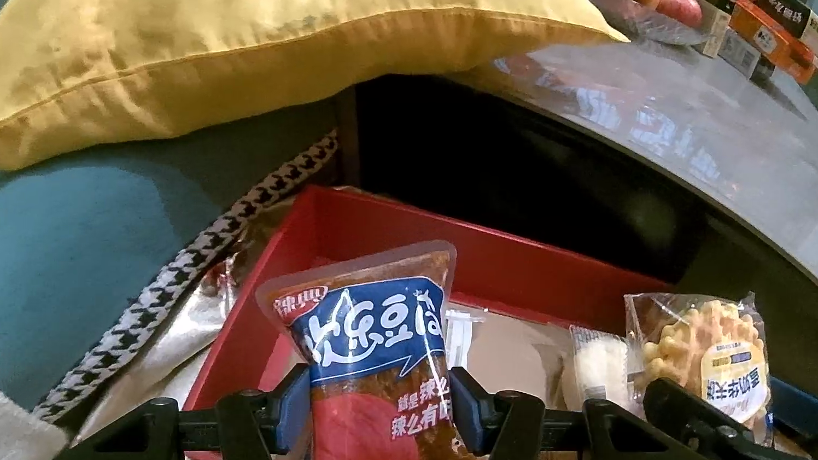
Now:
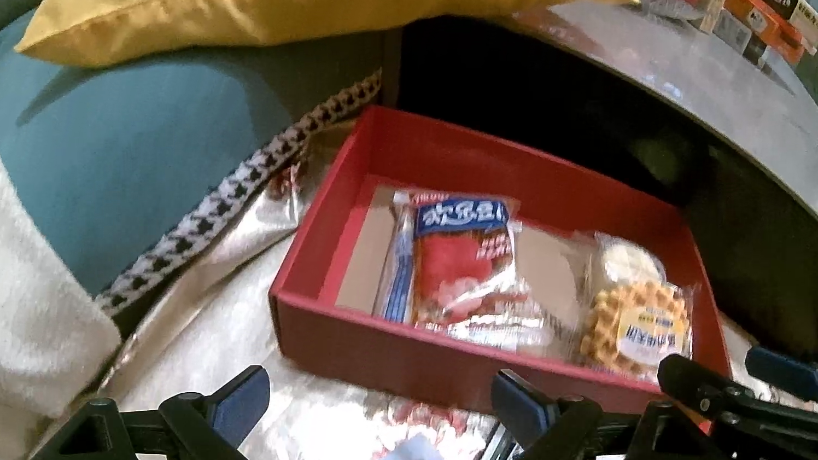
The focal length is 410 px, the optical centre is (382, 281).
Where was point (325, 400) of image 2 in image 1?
out of view
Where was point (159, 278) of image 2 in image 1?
[92, 388]
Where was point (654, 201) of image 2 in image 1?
[643, 280]
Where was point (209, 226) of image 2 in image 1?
[133, 338]
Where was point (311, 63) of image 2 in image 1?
[239, 142]
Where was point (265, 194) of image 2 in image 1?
[198, 292]
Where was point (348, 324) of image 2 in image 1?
out of view
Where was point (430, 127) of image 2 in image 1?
[375, 209]
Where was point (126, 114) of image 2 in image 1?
[36, 229]
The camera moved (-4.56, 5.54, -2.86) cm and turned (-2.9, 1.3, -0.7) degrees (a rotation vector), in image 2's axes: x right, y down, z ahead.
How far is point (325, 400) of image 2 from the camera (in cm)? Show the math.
In image 1: out of view, so can't triangulate
Depth by eye ≈ 23.6 cm
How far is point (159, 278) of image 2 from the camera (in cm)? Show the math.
In image 1: (92, 388)
Lens distortion: too large to triangulate
Depth by eye ≈ 22.8 cm
